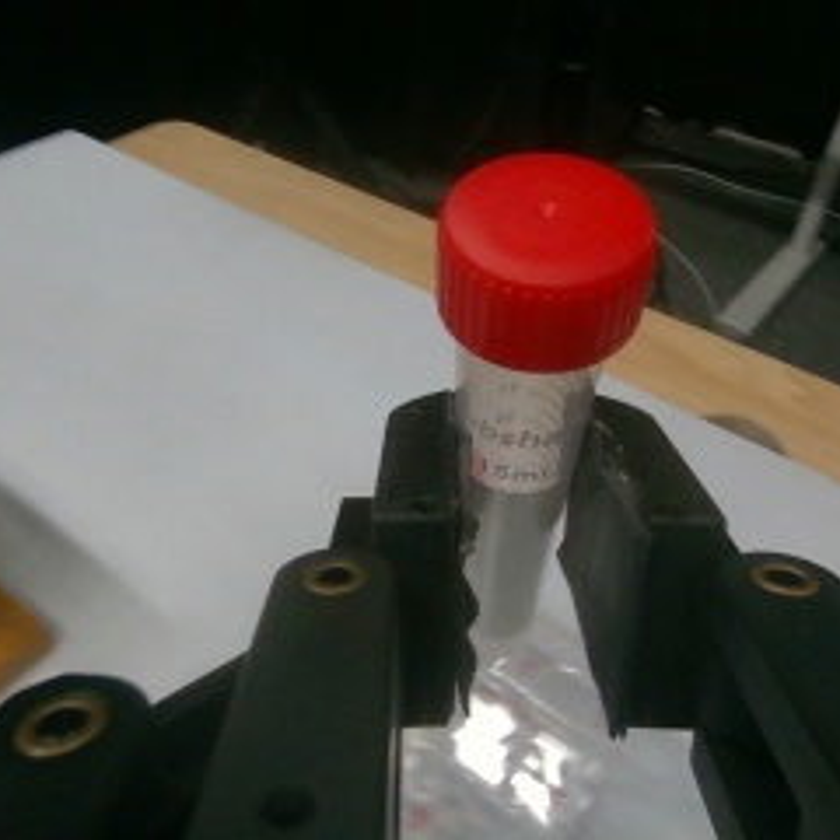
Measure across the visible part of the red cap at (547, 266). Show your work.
Actual size ≈ 1.9 cm
Opposite edges: (547, 155), (547, 369)
Apparent size = 369 - 155 = 214 px
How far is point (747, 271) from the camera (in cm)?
158.9
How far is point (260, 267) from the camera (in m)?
0.469
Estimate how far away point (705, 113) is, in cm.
202.2
